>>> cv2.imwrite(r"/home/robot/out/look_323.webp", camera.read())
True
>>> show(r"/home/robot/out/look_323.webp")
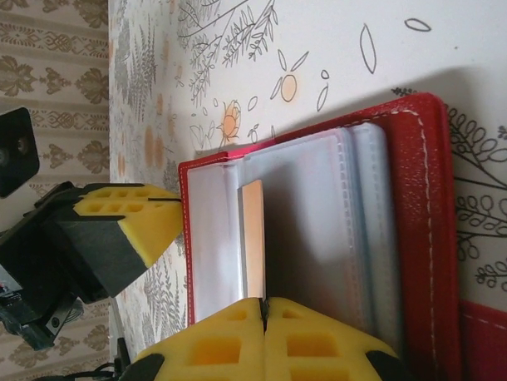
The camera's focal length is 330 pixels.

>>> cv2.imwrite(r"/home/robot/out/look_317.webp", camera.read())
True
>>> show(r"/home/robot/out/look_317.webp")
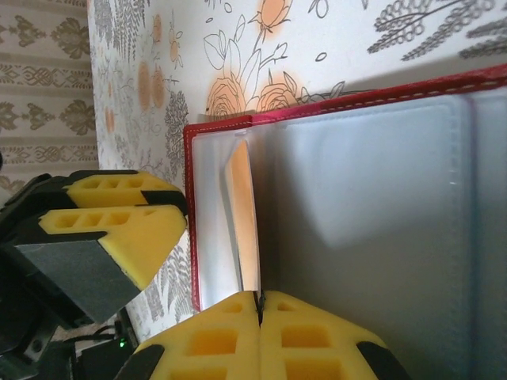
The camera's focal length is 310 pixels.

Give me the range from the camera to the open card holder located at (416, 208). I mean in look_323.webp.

About 6.9 cm.

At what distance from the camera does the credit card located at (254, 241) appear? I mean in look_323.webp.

9.9 cm.

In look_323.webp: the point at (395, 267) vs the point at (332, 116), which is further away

The point at (332, 116) is the more distant one.

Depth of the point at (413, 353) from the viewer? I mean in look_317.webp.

Estimated at 7.3 cm.

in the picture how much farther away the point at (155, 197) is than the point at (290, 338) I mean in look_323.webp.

13.7 cm.

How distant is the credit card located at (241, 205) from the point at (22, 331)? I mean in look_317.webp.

~12.1 cm

